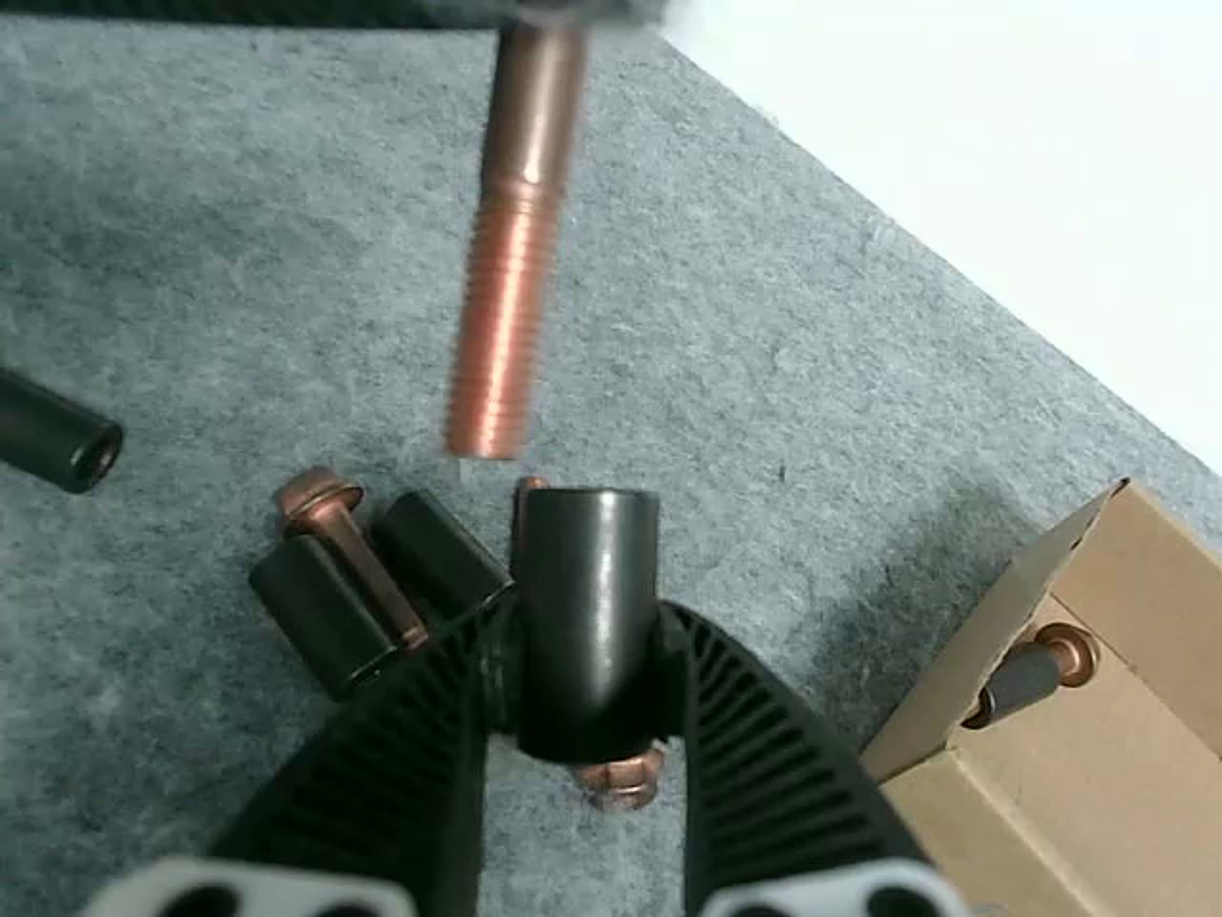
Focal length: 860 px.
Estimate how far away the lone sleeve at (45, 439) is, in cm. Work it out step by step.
Actual size ~ 1.7 cm
Opposite edges: (30, 472), (65, 398)
Size in the image = sqrt((65 - 30)**2 + (472 - 398)**2) = 82 px
Distance = focal length * actual size / size in the image = 860 * 1.7 / 82 = 17.8 cm
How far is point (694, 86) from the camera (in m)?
0.429
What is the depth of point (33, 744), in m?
0.155
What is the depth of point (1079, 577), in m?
0.290
